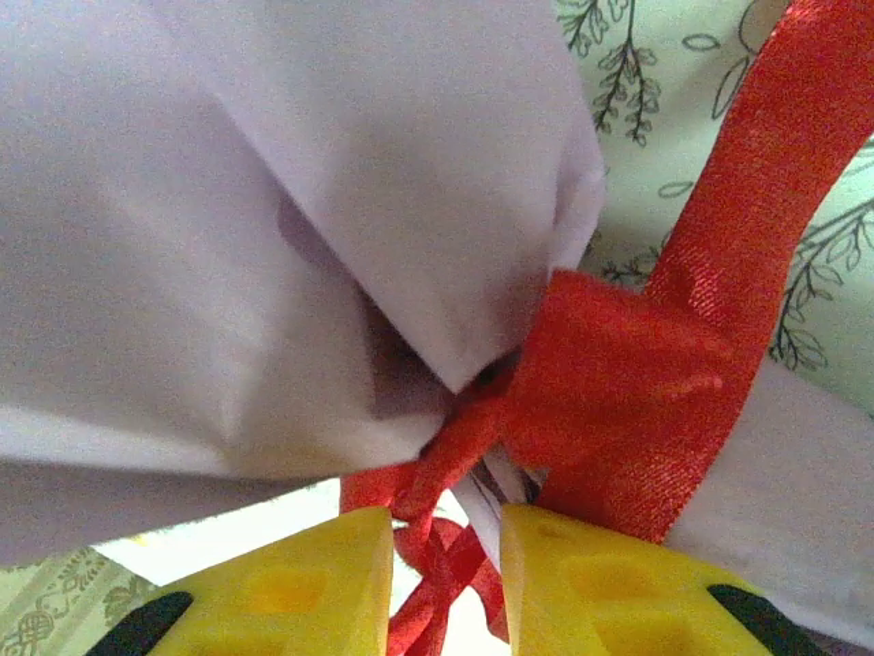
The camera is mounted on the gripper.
1. Give me the fingertip distance to the red ribbon.
4.1 centimeters.
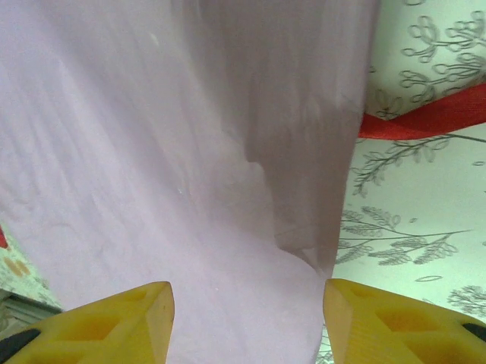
2. Give me the fingertip distance to the narrow bright red ribbon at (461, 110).
9.6 centimeters.
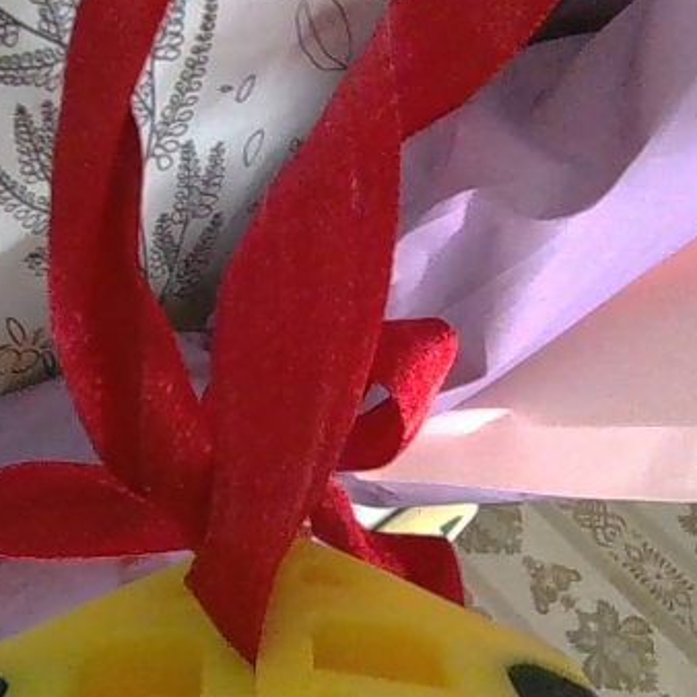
3. Give me the fingertip distance to the red ribbon.
2.3 centimeters.
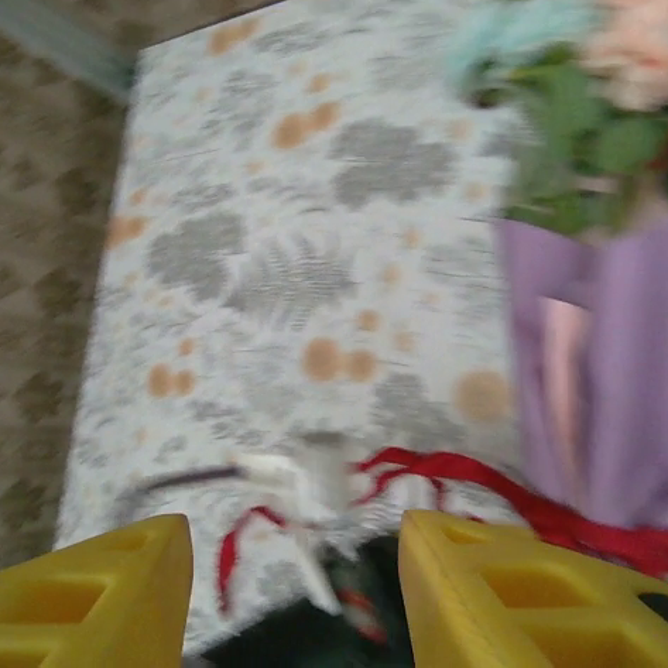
4. Give me the fingertip distance to the red ribbon at (650, 551).
29.7 centimeters.
